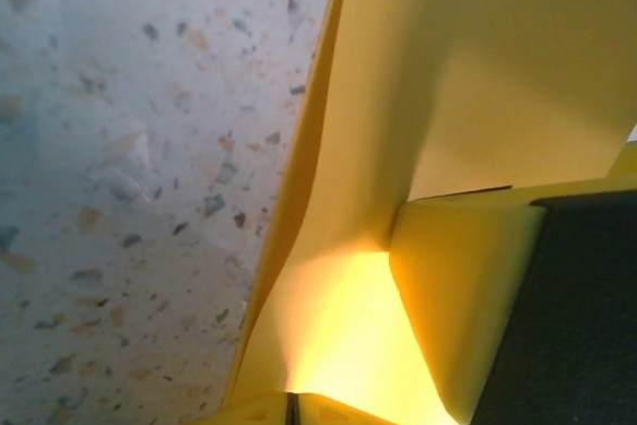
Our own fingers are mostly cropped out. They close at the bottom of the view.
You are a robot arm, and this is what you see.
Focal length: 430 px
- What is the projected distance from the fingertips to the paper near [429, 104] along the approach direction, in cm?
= 1.6
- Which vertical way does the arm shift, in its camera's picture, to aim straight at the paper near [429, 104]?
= up
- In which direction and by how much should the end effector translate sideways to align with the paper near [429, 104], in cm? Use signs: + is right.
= 2.5
